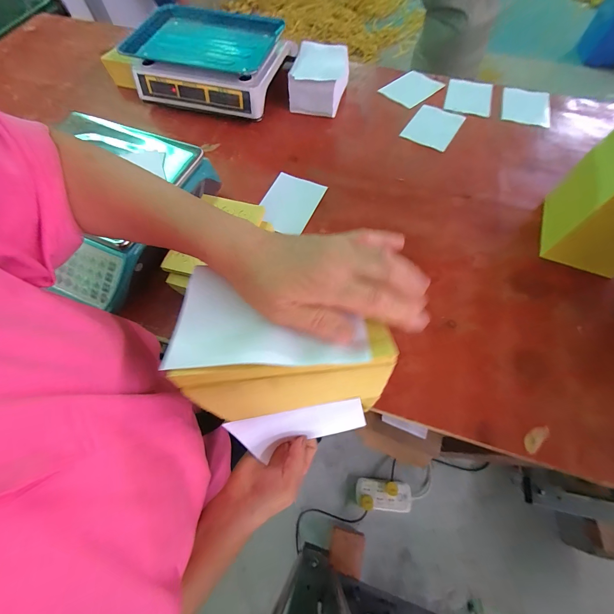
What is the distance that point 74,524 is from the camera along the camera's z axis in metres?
0.159

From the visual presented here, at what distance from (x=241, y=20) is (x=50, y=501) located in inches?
36.53

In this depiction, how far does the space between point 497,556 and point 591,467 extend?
2.915ft

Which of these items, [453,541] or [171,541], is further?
[453,541]

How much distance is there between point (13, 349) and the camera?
0.162 m

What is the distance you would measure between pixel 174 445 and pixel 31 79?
3.451 ft

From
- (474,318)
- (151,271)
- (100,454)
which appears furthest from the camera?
(151,271)

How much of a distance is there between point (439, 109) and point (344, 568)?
1.326 meters

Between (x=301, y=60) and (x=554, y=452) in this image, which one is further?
(x=301, y=60)

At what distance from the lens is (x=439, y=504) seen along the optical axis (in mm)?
1059

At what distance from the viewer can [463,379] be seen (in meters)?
0.407

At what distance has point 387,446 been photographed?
707 millimetres

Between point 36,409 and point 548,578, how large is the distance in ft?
5.336

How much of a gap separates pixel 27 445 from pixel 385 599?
1091 millimetres

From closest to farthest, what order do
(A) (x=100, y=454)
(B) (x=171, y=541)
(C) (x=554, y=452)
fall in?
(A) (x=100, y=454) < (B) (x=171, y=541) < (C) (x=554, y=452)

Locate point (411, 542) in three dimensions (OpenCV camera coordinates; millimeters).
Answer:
(378, 857, 1013)

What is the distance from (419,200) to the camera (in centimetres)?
55.9

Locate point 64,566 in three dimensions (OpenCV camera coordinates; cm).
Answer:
(-13.0, 13.9, 15.0)

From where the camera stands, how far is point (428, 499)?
1081 millimetres

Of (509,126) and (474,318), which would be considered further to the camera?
(509,126)

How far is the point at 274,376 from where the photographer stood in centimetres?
20.8

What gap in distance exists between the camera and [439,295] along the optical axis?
18.58 inches

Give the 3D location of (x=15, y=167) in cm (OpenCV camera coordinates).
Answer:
(-22.2, -10.6, 21.2)
